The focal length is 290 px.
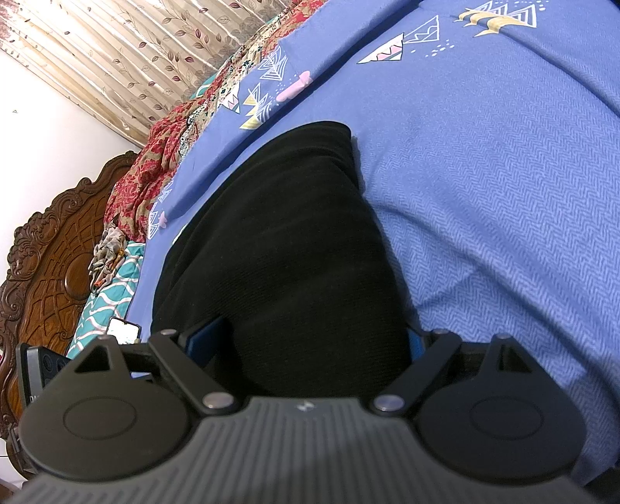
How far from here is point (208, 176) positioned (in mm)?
668

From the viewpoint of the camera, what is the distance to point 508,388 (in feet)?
0.18

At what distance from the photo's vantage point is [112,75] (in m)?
1.02

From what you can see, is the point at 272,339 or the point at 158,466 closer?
the point at 158,466

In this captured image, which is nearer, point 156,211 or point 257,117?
point 257,117

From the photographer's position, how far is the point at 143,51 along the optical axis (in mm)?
954

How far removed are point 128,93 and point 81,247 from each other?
2.844ft

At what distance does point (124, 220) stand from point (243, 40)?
2.932 feet

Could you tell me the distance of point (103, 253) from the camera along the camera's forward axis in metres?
0.87

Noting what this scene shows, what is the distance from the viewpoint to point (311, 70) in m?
0.44

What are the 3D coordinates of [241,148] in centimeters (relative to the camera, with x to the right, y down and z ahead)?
(-15.7, -24.3, 60.2)

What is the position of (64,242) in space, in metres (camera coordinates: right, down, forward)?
(-1.060, -0.064, 0.900)

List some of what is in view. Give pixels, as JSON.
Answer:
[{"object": "pants", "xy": [279, 252]}]

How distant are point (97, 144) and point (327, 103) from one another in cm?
146.5

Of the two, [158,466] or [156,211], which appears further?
[156,211]

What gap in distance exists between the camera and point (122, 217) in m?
0.91

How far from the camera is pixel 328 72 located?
44.7 cm
